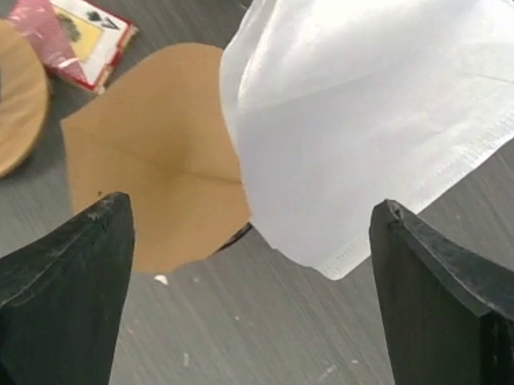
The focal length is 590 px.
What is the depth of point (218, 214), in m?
0.278
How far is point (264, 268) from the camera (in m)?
0.480
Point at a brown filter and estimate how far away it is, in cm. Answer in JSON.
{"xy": [148, 138], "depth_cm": 31.5}
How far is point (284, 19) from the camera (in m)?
0.144
